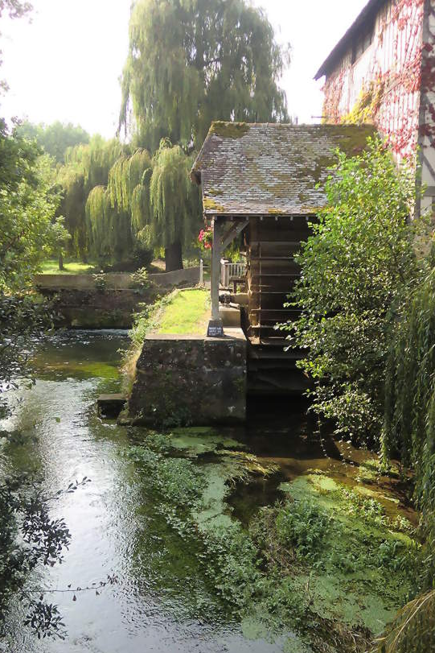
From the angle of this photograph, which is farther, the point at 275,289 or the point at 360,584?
the point at 275,289

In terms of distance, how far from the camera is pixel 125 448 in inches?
315

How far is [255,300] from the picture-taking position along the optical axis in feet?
34.7

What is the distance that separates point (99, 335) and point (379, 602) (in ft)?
47.6

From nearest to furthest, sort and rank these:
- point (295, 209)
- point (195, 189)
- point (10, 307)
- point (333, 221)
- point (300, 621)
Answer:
1. point (10, 307)
2. point (300, 621)
3. point (333, 221)
4. point (295, 209)
5. point (195, 189)

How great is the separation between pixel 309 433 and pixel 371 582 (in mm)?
4028

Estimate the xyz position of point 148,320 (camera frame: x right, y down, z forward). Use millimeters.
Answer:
(-1648, -160, 13350)

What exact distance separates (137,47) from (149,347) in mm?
13276

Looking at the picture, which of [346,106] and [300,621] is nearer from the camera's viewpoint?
[300,621]

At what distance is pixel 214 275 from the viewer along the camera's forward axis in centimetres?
925

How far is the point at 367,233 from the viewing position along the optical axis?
639 centimetres

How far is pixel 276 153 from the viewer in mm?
10650

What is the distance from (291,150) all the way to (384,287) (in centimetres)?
518

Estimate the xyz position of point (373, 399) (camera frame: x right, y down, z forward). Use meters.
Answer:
(1.90, 0.89, 6.79)

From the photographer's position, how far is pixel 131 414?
9049 millimetres

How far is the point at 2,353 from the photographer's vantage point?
11.8 feet

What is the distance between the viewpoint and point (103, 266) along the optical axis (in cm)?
2227

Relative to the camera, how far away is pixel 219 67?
18191mm

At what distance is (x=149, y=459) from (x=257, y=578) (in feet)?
9.64

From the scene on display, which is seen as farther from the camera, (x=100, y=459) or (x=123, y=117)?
(x=123, y=117)

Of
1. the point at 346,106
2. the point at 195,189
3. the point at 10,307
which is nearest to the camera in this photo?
the point at 10,307

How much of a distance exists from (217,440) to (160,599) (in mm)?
3732

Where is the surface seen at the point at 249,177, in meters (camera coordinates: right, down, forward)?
(0.57, -2.66, 9.86)
